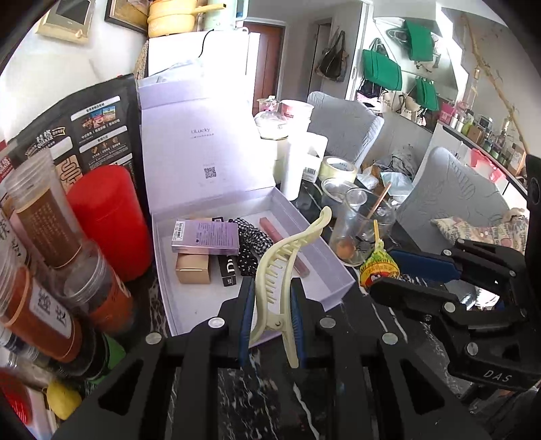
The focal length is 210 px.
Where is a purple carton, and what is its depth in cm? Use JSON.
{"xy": [206, 237], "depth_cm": 26.8}
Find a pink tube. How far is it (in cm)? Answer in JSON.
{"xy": [272, 230], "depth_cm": 35.2}
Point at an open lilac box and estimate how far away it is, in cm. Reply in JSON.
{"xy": [189, 305], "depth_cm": 24.9}
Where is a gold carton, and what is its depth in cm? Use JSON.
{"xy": [193, 272], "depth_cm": 25.2}
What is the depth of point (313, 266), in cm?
31.7
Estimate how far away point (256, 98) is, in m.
3.284
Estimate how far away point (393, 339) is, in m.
0.062
